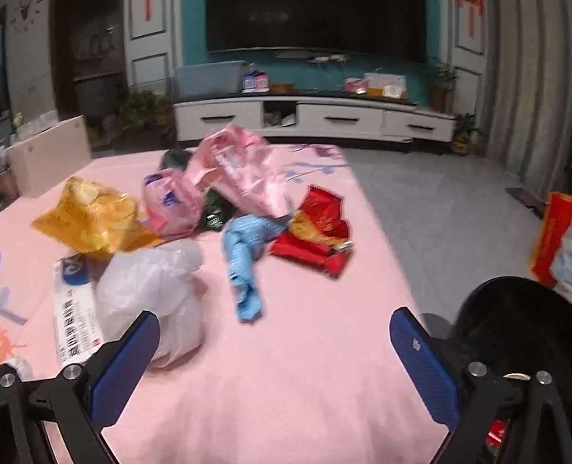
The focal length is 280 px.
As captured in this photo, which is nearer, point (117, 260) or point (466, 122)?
point (117, 260)

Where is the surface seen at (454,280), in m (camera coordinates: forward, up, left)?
(0.793, -0.160, -0.563)

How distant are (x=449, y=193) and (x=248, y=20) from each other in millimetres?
1754

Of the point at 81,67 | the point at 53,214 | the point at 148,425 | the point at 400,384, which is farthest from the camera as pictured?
the point at 81,67

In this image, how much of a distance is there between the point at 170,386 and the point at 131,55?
8.040 feet

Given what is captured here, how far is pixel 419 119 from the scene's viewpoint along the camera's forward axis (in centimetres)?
173.0

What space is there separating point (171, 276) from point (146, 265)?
0.65 inches

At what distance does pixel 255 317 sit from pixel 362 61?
213.9cm

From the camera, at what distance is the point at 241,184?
266 mm

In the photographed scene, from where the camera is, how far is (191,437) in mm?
114

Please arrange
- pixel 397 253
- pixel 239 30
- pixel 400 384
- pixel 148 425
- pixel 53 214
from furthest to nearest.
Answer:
pixel 239 30
pixel 397 253
pixel 53 214
pixel 400 384
pixel 148 425

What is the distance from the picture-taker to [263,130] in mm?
1772

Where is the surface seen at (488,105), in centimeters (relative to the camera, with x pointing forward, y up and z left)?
(181.6, 113.2, -183.0)

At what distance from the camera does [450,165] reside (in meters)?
1.74

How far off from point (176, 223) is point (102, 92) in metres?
3.08

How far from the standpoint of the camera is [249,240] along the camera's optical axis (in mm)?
235

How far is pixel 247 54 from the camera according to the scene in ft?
5.64

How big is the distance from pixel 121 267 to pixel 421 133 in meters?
2.10

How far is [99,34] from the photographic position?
1.70 meters

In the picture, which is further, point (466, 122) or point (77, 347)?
point (466, 122)

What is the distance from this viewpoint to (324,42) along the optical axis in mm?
1655

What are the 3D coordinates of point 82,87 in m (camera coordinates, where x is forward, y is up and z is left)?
(2.118, 1.587, 2.209)

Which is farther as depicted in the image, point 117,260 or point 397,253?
point 397,253
